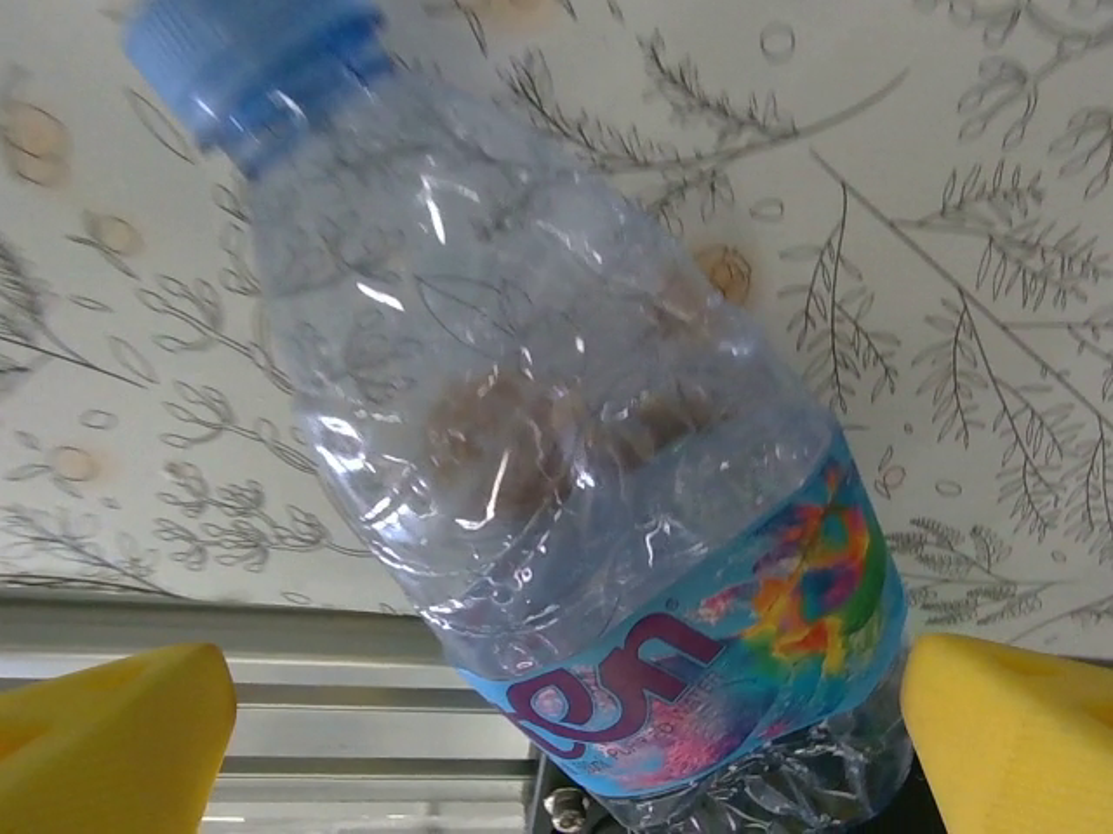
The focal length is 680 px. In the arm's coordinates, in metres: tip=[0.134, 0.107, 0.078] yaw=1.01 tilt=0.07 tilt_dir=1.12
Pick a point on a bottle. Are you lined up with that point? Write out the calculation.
Bottle: pixel (616, 504)
Going straight down, the gripper lands at: (556, 559)
Error right in the image ≈ 0.011 m
Error up in the image ≈ 0.007 m
Image right, in the arm's axes = (cos(yaw), sin(yaw)) = (cos(1.01), sin(1.01)) = (0.532, 0.847)
Image up, in the arm's axes = (-sin(yaw), cos(yaw)) = (-0.847, 0.532)
Move = error right × image right + error up × image up = 0.011 × (0.532, 0.847) + 0.007 × (-0.847, 0.532) = (0.000, 0.013) m
Target = tip + move = (0.134, 0.107) + (0.000, 0.013) = (0.134, 0.120) m
Length of the move = √(0.000² + 0.013²) = 0.013 m
Lined up (within 0.02 m)? 0.013 < 0.02, so yes
